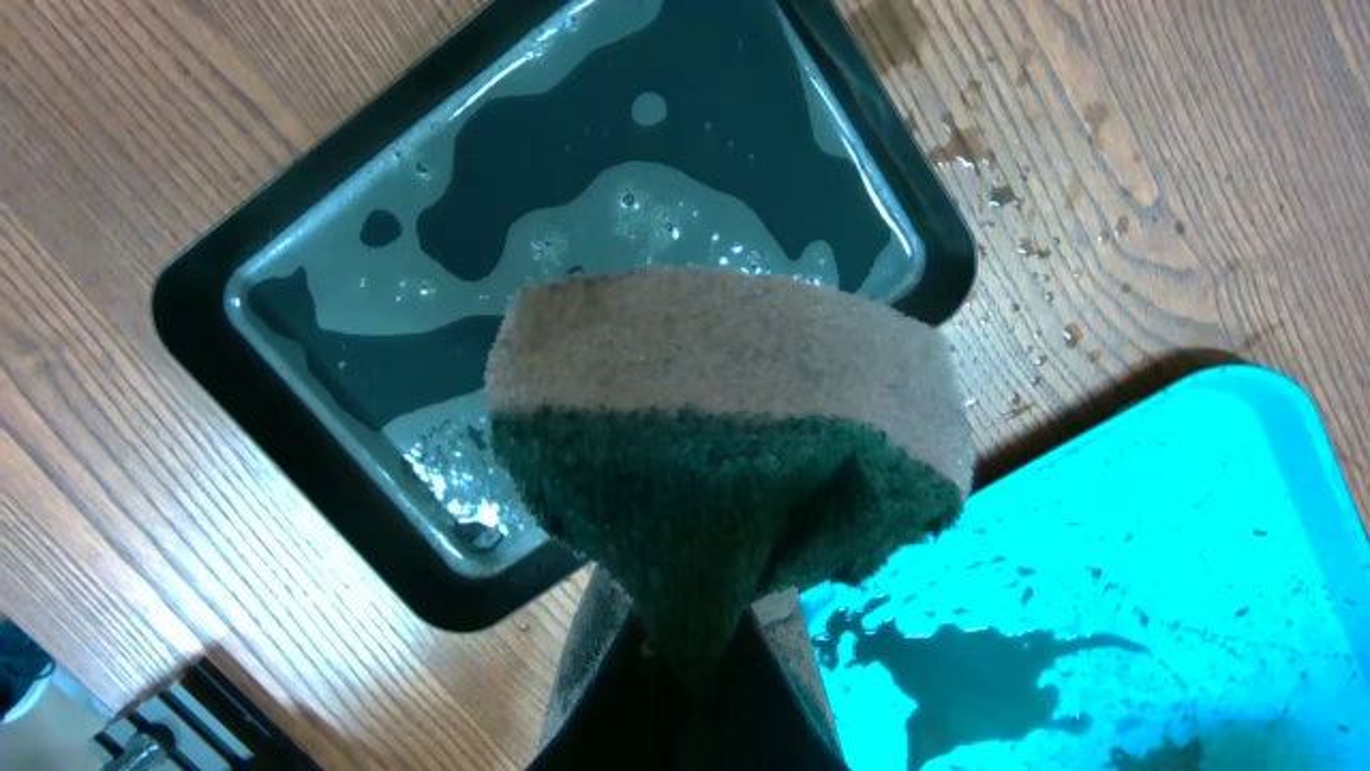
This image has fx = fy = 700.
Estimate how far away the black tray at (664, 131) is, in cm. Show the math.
Real size ≈ 27.2 cm
Edge pixels: (275, 460), (864, 62)
Apparent size = sqrt((864 - 275)^2 + (460 - 62)^2) = 711 px
Distance = focal length * real size / apparent size = 700 * 27.2 / 711 = 26.8 cm
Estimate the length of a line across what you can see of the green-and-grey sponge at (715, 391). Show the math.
Real size ≈ 4.0 cm
Edge pixels: (644, 270), (825, 576)
Apparent size = sqrt((825 - 644)^2 + (576 - 270)^2) = 356 px
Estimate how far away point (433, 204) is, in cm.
28.2
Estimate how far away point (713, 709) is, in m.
0.07
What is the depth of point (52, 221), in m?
0.28
